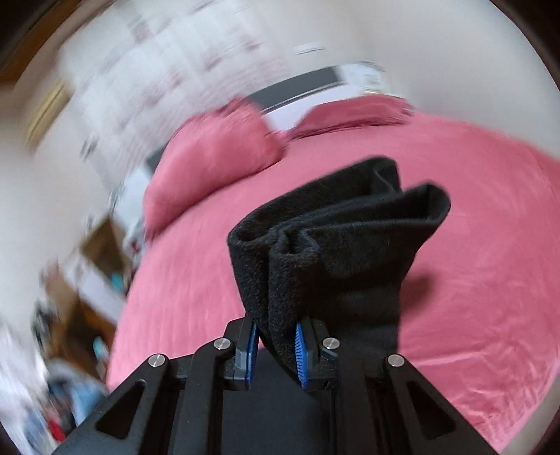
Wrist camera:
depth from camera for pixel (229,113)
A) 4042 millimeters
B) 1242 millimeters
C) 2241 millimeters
B
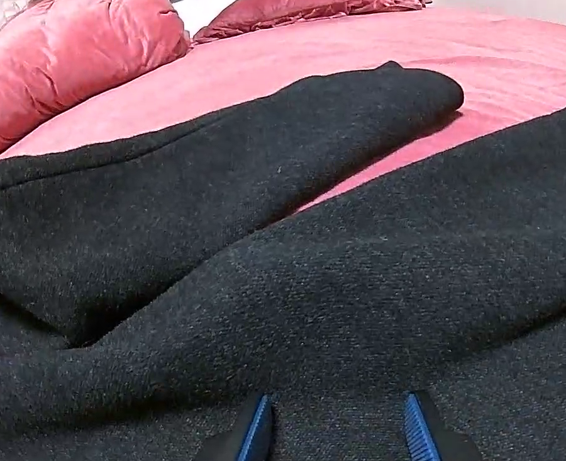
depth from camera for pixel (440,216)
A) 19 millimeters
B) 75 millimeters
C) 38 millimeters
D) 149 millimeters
D
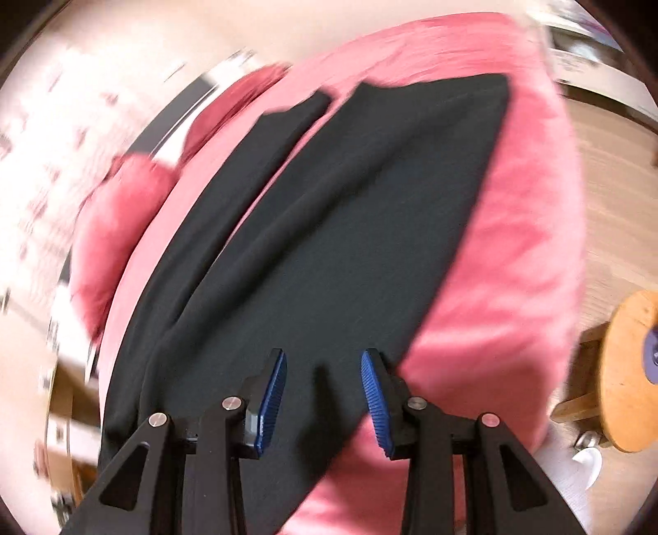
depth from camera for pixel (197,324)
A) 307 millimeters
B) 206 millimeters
B
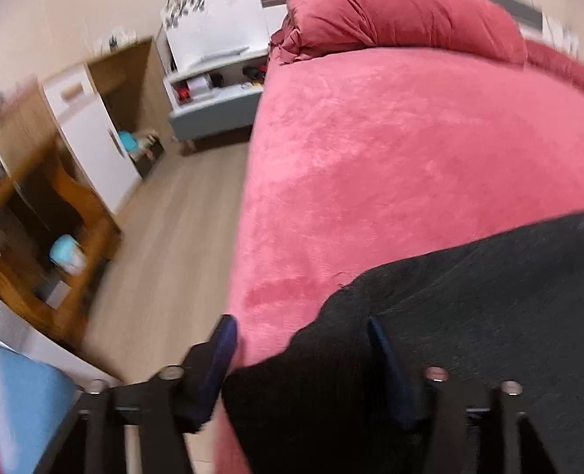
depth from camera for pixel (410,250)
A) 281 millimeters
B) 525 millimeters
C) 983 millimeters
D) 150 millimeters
D
